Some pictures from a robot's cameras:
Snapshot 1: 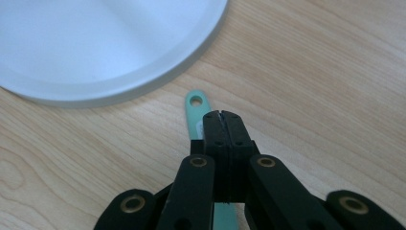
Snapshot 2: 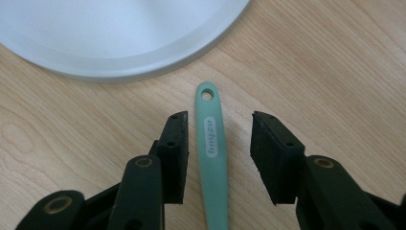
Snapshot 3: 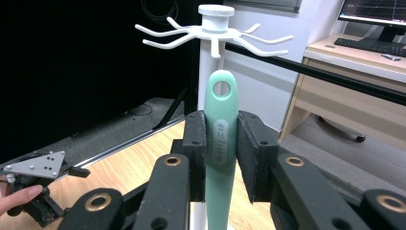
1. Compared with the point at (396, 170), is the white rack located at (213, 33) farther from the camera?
No.
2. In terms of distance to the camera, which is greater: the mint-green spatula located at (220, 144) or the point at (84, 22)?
point at (84, 22)
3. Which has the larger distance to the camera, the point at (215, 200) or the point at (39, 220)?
point at (39, 220)
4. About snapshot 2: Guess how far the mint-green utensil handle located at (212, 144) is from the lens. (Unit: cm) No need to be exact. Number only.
13
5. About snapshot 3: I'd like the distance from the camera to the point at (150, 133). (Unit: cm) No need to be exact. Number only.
163
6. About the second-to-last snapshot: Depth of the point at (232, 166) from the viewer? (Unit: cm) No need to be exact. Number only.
14
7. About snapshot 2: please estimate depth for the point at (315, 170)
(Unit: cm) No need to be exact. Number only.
6
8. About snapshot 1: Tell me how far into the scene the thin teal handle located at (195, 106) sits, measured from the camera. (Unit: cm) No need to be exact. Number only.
14
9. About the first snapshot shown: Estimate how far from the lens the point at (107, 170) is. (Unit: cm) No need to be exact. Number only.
13
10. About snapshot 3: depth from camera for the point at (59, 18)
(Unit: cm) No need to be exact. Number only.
114
